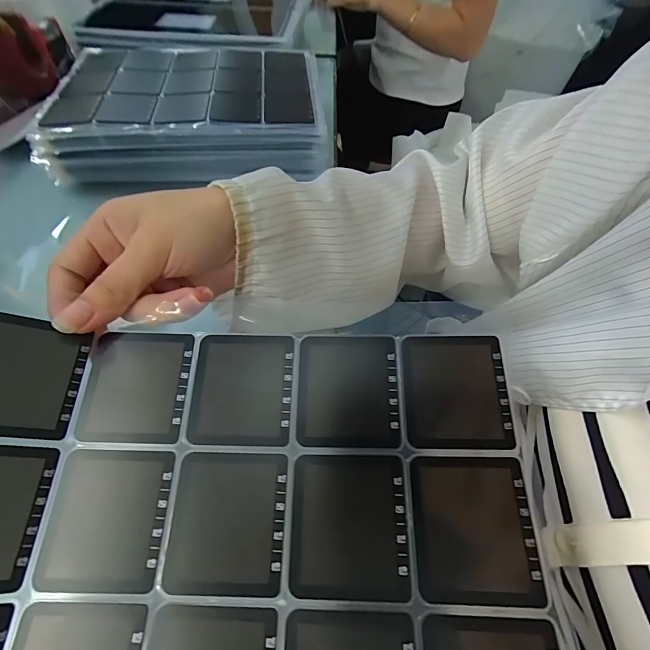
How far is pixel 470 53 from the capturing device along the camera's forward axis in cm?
76.8

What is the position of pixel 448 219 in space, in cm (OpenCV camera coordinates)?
(10.0, -8.5, 30.6)

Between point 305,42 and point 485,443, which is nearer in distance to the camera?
point 485,443

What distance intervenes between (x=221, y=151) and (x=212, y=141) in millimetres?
12

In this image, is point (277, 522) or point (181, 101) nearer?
point (277, 522)

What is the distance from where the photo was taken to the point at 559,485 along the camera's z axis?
242 mm

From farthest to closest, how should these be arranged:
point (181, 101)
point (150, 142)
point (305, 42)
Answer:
point (305, 42), point (181, 101), point (150, 142)

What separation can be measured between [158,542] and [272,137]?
1.124 ft

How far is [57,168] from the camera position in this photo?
14.72 inches

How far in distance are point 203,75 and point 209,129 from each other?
12.9 centimetres

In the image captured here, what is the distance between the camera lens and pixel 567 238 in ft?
0.81

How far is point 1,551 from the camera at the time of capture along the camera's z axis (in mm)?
204

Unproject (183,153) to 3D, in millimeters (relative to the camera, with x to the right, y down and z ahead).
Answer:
(-138, -168, 368)

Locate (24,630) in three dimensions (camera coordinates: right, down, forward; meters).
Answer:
(-0.119, 0.121, 0.149)

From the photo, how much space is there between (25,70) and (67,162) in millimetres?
228

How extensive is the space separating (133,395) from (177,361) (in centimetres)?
2.6

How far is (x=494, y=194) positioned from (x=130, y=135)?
0.33 meters

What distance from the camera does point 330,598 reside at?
153mm

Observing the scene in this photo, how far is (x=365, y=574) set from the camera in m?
0.16

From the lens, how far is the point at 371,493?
0.556 feet

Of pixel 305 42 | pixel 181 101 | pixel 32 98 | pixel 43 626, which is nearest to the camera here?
pixel 43 626

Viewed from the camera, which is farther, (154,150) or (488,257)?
(154,150)

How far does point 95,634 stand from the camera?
5.86 inches
